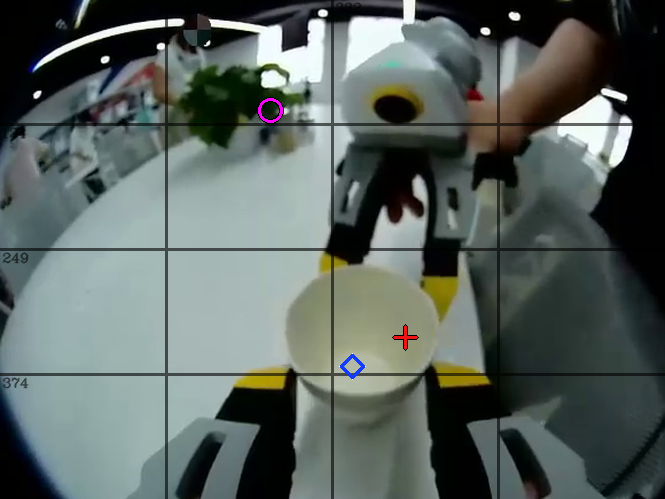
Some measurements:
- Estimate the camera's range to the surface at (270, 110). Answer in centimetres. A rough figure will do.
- about 59 centimeters
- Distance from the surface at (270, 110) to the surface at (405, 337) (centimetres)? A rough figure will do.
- about 67 centimeters
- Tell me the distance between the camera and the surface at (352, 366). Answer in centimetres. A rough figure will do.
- about 14 centimeters
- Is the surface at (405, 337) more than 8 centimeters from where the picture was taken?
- yep
